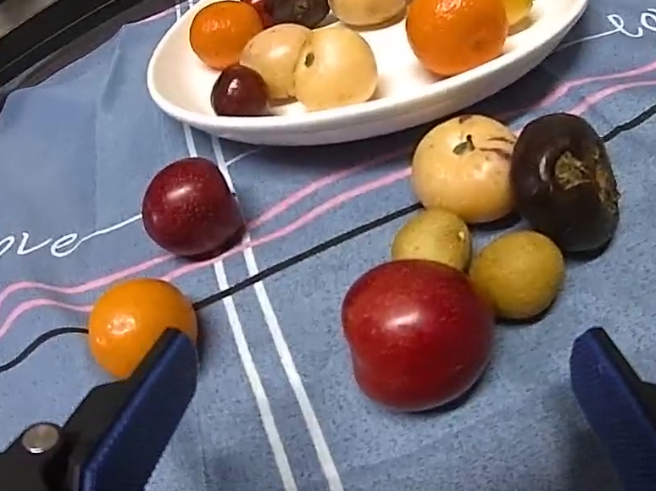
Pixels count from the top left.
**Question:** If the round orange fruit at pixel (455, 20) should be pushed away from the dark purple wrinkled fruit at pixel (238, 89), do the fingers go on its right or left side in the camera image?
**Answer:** Left

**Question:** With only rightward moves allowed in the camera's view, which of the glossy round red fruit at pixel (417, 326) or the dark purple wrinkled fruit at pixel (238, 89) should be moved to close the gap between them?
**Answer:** The dark purple wrinkled fruit

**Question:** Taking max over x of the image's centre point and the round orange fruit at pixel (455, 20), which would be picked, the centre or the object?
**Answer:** The object

